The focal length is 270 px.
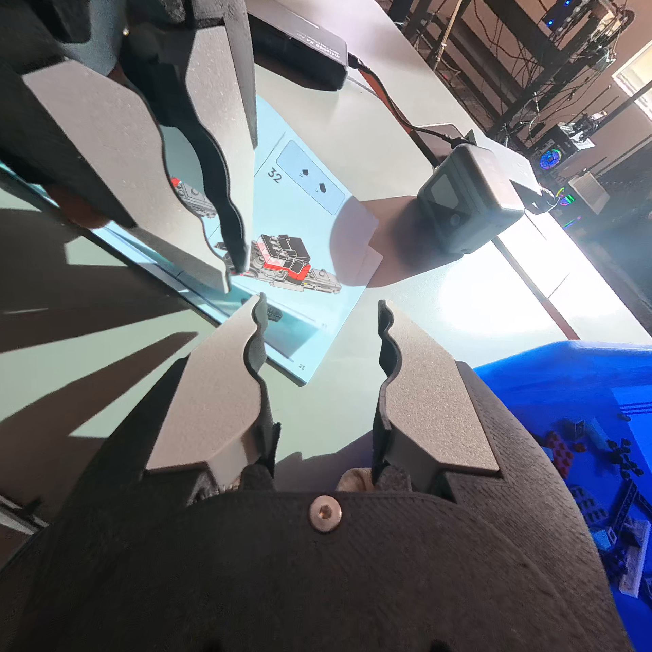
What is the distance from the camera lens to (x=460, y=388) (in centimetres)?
8.3

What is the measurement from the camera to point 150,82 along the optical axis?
0.331ft

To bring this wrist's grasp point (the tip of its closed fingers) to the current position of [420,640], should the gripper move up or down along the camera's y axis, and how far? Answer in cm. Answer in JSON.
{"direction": "down", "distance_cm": 5.8}

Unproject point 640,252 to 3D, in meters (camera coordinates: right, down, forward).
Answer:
(2.737, -0.637, 2.379)

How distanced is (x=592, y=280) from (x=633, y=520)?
287mm

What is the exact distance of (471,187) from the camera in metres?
0.223

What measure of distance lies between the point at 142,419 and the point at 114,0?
12.7 centimetres

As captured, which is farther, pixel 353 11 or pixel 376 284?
pixel 353 11

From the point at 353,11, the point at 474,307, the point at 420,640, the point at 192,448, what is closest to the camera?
the point at 420,640

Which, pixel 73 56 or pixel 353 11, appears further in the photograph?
pixel 353 11

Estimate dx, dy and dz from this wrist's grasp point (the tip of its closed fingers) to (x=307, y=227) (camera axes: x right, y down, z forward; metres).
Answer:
(-0.013, -0.060, 0.054)

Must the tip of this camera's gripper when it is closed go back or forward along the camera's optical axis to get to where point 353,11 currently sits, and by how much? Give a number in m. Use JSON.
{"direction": "forward", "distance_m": 0.237}

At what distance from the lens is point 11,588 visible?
94 mm

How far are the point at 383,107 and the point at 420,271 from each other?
0.226 meters

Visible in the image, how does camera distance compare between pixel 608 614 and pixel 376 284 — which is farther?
pixel 376 284

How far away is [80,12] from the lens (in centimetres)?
6.8

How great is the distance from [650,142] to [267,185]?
3436mm

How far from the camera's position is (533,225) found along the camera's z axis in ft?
1.185

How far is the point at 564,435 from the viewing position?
0.747 feet

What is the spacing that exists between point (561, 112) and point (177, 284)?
140.69 inches

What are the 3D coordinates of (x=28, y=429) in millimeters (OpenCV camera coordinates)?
(-119, 42, 110)

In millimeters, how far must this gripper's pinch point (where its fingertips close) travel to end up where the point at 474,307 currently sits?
168

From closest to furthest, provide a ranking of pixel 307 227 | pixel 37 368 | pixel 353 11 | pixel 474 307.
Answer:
pixel 37 368 < pixel 307 227 < pixel 474 307 < pixel 353 11

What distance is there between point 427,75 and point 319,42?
22.8cm

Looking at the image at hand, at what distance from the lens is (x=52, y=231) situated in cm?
13.9

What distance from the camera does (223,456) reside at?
6.4 cm

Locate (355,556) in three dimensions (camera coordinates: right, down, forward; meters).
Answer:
(0.005, 0.038, 0.045)
